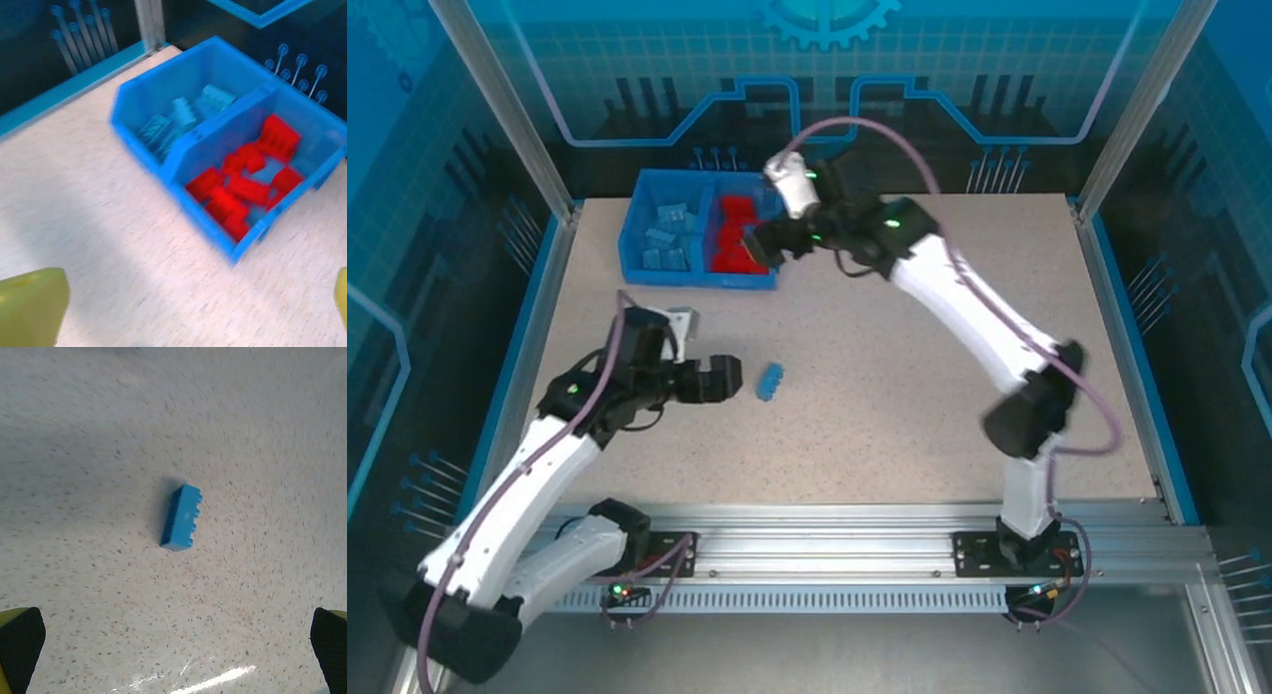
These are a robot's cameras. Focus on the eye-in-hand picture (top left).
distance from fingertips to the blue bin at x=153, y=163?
Approx. 34.5 centimetres.
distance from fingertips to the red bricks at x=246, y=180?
Approx. 36.5 centimetres.
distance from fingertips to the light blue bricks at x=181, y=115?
Approx. 44.4 centimetres.
